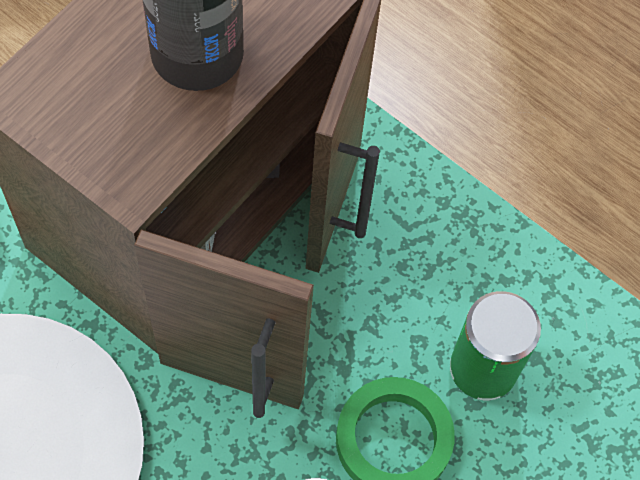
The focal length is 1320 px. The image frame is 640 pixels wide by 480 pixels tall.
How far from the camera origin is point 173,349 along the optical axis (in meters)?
1.205

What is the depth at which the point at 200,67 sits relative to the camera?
1.030 metres

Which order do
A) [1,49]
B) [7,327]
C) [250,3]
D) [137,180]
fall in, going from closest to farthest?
1. [137,180]
2. [250,3]
3. [7,327]
4. [1,49]

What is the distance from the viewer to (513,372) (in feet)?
3.897

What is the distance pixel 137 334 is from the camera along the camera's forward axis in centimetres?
126.1

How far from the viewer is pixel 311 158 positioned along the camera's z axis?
1.345 metres

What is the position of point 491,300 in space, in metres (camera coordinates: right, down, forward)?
(0.152, 0.054, 1.170)

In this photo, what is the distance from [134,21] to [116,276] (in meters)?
0.220

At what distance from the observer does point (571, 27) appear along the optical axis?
2293 mm

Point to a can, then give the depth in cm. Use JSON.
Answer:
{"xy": [494, 345], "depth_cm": 115.3}

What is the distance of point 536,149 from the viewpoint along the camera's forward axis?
2.191 meters

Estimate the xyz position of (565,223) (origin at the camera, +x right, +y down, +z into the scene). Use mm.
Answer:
(397, -27, 2138)

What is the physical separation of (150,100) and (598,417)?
0.529 metres

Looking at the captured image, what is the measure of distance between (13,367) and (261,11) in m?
0.422

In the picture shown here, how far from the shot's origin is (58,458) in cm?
121.7

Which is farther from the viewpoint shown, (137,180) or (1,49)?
(1,49)

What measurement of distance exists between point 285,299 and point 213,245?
1.018 feet

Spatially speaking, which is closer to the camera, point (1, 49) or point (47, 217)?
point (47, 217)
